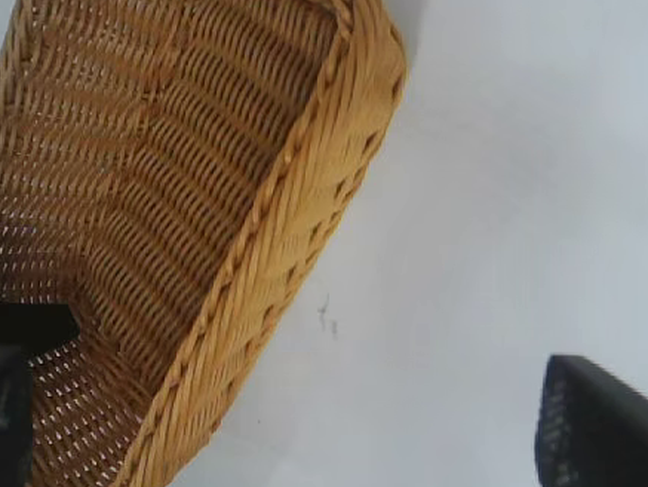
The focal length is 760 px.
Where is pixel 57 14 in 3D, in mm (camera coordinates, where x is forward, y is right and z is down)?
(351, -126, -109)

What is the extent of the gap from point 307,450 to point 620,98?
0.635ft

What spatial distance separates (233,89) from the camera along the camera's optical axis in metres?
0.366

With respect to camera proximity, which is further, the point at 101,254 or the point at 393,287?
the point at 101,254

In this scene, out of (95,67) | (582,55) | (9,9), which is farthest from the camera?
(9,9)

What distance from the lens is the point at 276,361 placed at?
352 millimetres

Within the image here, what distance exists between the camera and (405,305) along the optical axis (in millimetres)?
317

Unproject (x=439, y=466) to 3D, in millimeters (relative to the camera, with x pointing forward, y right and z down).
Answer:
(308, 45, 87)

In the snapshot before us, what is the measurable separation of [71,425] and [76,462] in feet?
0.069

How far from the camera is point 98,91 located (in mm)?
382

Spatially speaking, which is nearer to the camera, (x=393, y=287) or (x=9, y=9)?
(x=393, y=287)

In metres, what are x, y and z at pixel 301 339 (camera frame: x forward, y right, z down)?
(0.345, -0.010, 0.043)

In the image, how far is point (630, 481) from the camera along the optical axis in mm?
97

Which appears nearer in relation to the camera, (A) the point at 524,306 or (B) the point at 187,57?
(A) the point at 524,306

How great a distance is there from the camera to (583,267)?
0.917ft

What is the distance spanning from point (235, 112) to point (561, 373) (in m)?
0.275

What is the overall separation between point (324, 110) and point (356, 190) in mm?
81

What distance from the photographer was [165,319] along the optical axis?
38.7cm

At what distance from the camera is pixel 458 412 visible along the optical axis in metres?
0.304

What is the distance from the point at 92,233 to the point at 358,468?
195 mm

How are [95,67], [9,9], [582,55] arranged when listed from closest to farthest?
[582,55] < [95,67] < [9,9]

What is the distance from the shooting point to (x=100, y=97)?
383 millimetres

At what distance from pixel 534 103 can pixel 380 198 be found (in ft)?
0.241
